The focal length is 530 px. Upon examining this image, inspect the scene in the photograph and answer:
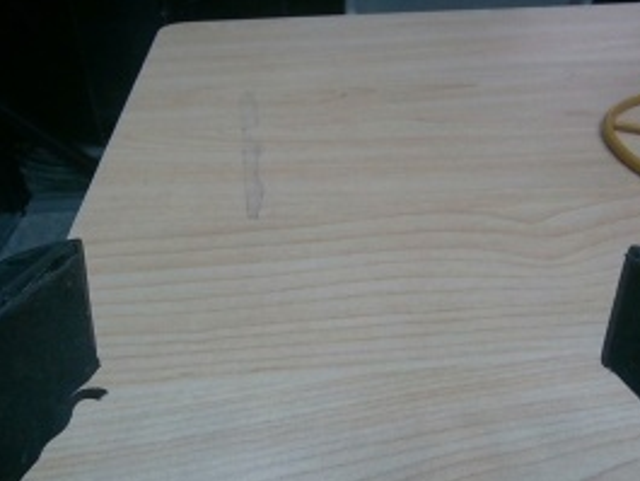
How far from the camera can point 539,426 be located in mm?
151

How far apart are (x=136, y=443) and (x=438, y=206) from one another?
0.529 ft

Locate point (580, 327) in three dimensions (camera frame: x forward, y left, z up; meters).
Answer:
(0.182, -0.089, -0.030)

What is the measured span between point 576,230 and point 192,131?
212mm

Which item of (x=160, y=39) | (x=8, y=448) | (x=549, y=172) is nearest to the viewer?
(x=8, y=448)

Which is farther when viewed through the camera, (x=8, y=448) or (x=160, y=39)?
(x=160, y=39)

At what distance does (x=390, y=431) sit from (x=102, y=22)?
1.432 metres

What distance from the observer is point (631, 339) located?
0.088 metres

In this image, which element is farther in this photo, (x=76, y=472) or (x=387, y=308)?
(x=387, y=308)

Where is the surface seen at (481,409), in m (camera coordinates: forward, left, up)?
(0.156, -0.048, -0.050)

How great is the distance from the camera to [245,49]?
1.433ft

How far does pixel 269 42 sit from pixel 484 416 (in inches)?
15.11

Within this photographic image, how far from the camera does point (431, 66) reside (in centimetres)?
39.8

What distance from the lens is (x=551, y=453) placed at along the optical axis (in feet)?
0.474

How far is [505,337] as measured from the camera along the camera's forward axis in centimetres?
17.9

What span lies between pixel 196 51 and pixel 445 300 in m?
0.336

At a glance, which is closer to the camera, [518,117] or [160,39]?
[518,117]

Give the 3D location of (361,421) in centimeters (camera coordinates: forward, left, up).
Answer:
(15.2, -1.2, -5.3)

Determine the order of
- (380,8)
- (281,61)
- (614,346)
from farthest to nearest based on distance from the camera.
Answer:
(380,8), (281,61), (614,346)

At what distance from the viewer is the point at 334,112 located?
33.1 centimetres

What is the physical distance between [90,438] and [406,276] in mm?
122

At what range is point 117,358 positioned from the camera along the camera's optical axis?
0.172 m

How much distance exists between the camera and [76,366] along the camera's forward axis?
0.081 metres
